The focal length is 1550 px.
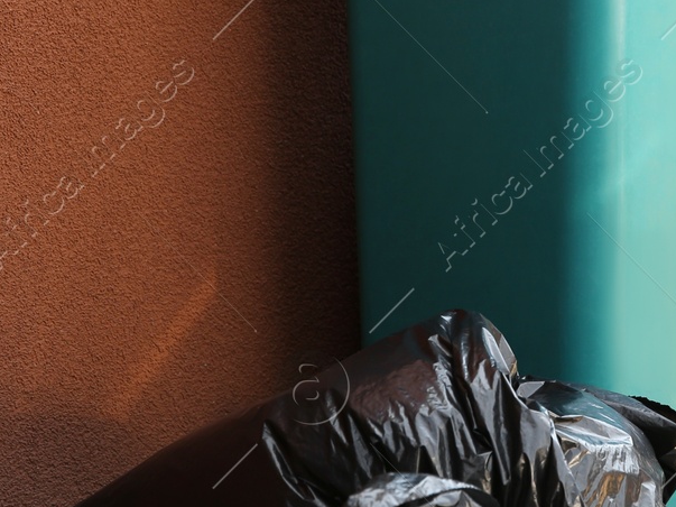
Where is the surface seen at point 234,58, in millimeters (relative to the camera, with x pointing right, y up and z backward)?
(-231, 441, -3541)

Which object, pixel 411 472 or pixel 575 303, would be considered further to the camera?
pixel 575 303

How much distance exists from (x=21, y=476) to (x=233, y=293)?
1.99 feet

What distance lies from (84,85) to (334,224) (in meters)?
0.71

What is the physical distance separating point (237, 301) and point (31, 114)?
64 centimetres

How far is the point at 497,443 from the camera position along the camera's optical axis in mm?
2557

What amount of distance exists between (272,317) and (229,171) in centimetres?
36

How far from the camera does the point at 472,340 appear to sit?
271 cm

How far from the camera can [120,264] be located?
11.2 feet

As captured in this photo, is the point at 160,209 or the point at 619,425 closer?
the point at 619,425

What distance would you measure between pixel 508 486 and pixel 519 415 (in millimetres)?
120

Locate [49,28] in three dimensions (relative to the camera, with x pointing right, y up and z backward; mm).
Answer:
(-594, 469, -3295)

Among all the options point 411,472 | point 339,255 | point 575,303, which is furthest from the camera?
point 339,255

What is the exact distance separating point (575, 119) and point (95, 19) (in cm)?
106

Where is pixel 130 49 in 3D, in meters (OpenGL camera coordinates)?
(-0.44, 0.44, -3.40)

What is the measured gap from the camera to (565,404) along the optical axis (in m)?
2.81

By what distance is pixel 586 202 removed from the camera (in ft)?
9.81

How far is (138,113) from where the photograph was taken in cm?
342

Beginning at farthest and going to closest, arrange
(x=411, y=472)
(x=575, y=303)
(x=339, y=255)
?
(x=339, y=255)
(x=575, y=303)
(x=411, y=472)

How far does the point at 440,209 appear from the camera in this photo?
3218 mm

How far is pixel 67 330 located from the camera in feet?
11.1

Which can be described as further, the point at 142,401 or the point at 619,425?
the point at 142,401

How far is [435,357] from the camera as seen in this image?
266 centimetres
